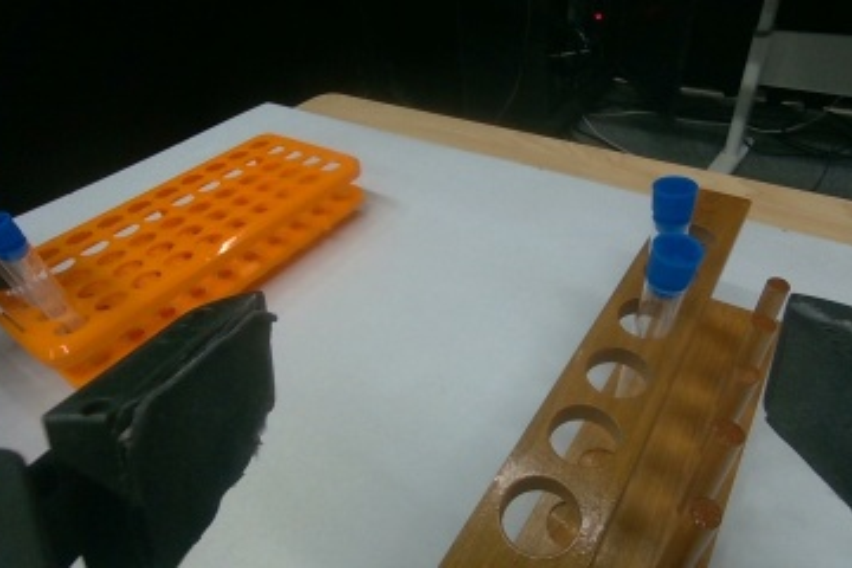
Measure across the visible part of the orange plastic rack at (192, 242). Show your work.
Physical size ~ 23.9 cm
Edge pixels: (18, 340), (337, 153)
Apparent size = sqrt((337 - 18)**2 + (340 - 153)**2) = 370 px
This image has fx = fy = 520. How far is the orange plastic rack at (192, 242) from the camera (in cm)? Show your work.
Distance from the camera = focal length * physical size / apparent size = 520 * 23.9 / 370 = 33.6 cm
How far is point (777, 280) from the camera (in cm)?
22.6
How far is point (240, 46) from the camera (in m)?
1.22
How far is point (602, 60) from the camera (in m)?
1.92
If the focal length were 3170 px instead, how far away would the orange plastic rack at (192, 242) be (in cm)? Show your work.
Distance from the camera = focal length * physical size / apparent size = 3170 * 23.9 / 370 = 204.8 cm
